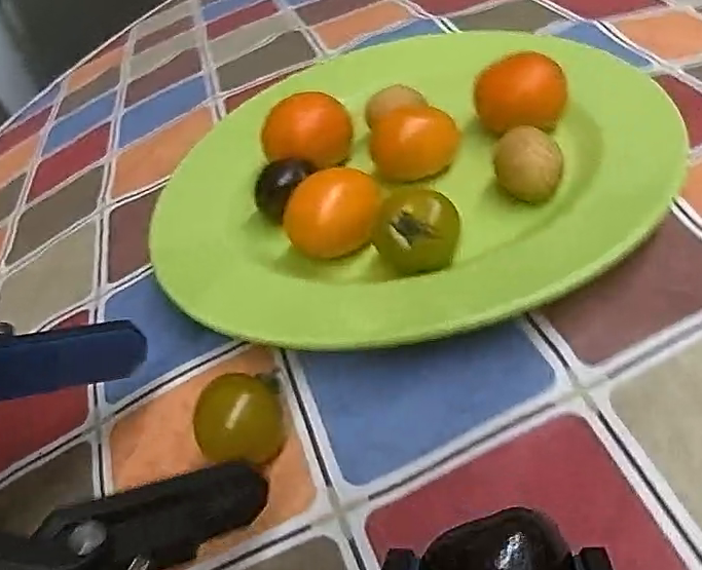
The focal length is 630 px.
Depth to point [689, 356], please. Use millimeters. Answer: 164 millimeters from the camera.
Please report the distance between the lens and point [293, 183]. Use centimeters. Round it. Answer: Roughly 24 centimeters.
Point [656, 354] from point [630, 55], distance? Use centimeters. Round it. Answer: They're about 21 centimeters apart.
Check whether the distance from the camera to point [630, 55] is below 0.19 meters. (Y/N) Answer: N
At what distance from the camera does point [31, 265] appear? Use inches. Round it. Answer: I'd say 13 inches.
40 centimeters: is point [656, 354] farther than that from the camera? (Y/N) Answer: N
